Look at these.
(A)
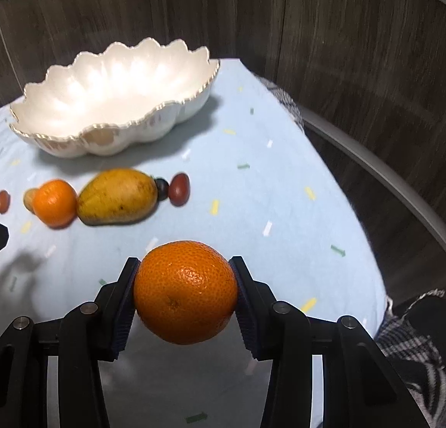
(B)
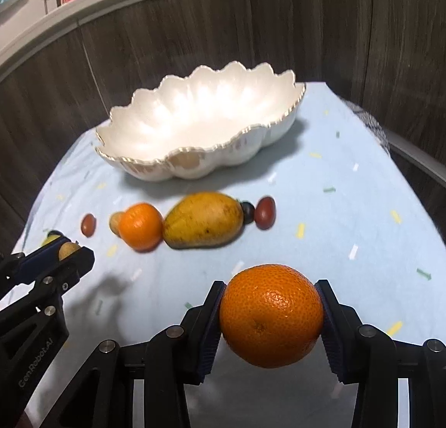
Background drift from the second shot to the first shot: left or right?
Left
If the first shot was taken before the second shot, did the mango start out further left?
Yes
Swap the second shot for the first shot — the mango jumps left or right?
Left
